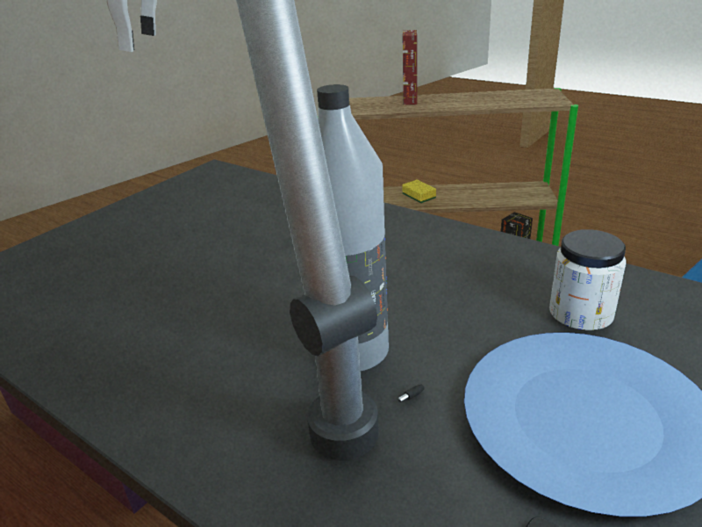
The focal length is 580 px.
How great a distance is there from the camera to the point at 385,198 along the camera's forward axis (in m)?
1.807

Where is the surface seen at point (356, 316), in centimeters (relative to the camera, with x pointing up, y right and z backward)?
(-4.5, 0.5, -49.2)

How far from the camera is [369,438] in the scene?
1.829 feet

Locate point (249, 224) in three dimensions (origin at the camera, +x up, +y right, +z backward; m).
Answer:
(0.068, -0.176, -1.007)

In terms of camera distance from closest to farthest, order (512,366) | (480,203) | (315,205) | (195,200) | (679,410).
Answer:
(315,205), (679,410), (512,366), (195,200), (480,203)

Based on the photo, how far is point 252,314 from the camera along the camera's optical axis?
77.7cm

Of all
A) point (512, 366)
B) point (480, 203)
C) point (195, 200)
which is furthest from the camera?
point (480, 203)

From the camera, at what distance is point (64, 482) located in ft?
5.524

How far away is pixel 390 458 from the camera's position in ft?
1.838

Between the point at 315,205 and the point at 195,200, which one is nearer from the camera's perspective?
the point at 315,205

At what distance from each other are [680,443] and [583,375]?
116 millimetres

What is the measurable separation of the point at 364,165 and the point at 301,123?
0.132 meters

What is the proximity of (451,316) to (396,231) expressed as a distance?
0.245 metres

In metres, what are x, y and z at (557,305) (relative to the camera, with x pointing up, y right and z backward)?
(-0.051, 0.252, -0.710)

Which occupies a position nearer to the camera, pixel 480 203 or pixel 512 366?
pixel 512 366

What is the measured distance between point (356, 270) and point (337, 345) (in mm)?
120

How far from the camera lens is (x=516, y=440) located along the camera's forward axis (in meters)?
0.558

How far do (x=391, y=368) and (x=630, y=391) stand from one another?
25.4cm

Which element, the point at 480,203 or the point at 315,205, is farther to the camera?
the point at 480,203

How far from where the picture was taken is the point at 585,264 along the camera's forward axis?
0.660 m

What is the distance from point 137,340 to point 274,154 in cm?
40.8

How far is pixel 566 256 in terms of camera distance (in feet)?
2.220

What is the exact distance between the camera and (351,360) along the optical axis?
51.8 centimetres
